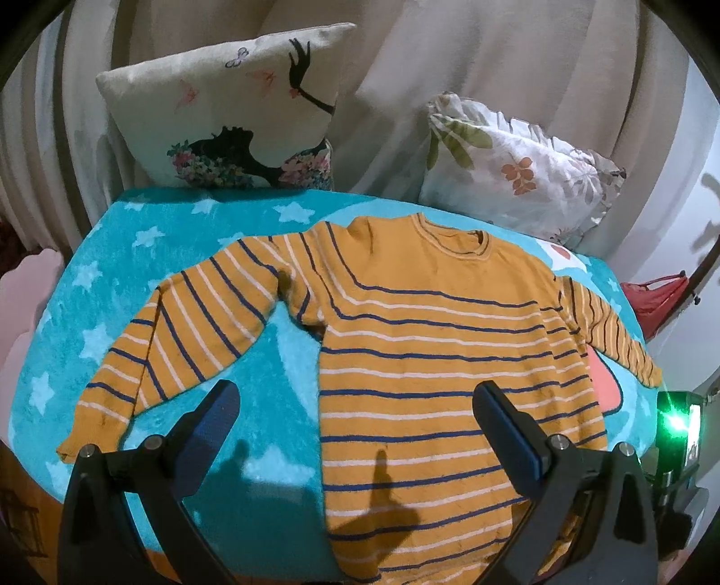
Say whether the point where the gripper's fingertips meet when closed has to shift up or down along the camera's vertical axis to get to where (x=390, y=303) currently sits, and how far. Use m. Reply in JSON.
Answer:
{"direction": "up", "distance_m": 0.032}

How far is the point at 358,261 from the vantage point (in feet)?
1.053

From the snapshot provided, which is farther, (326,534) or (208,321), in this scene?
(208,321)

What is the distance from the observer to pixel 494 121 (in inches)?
13.63

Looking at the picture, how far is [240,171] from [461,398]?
0.410 metres

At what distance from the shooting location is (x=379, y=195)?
0.506m

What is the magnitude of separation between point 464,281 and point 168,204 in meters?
0.462

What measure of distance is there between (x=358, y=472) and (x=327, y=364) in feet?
0.314

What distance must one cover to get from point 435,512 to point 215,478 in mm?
172

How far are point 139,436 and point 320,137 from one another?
42.4 cm

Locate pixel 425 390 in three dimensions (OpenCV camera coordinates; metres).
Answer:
(0.061, 0.079, 0.230)

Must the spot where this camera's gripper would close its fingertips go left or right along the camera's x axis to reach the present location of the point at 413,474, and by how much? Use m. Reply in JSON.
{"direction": "right", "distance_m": 0.045}

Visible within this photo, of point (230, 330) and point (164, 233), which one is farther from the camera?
point (164, 233)

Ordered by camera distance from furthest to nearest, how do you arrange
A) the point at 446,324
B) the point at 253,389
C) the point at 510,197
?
the point at 510,197
the point at 446,324
the point at 253,389

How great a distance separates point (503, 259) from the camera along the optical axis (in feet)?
1.265

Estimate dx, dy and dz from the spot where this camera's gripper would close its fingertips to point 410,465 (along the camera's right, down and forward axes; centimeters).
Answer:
(4.2, 9.2, 5.3)

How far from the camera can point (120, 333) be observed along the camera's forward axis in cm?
21.1

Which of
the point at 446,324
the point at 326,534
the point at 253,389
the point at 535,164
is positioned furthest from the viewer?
the point at 535,164

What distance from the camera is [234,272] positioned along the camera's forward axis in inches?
10.75

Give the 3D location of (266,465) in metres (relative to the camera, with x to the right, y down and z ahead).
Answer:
(-0.068, 0.125, 0.176)

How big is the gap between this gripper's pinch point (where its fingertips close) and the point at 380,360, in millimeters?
115

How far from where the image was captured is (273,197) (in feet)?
1.319

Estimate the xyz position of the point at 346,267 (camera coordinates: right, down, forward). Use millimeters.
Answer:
(-11, -38, 309)

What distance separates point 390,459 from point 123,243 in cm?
42.6

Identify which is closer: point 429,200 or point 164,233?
point 164,233

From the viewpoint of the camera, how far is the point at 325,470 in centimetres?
17.7

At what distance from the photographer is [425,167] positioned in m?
0.426
